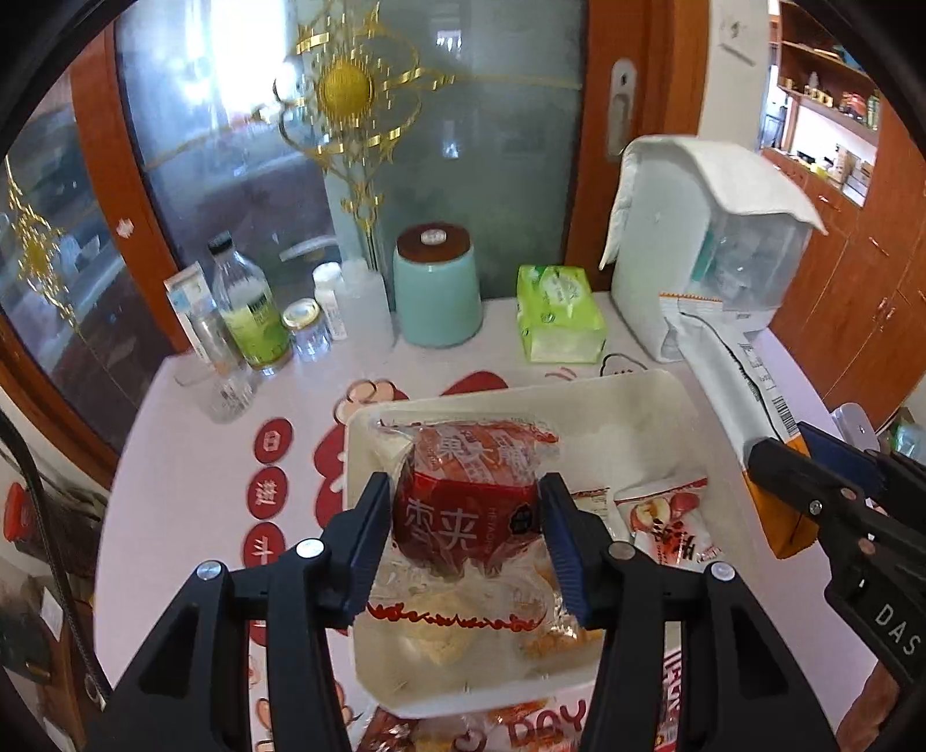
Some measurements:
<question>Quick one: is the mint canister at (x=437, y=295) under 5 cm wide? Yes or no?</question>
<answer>No.</answer>
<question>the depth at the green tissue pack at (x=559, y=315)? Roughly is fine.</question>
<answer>40 cm.</answer>
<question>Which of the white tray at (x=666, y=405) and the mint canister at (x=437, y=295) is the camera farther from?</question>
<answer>The mint canister.</answer>
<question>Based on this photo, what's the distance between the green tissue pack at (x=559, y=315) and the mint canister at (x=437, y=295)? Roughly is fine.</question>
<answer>14 cm.</answer>
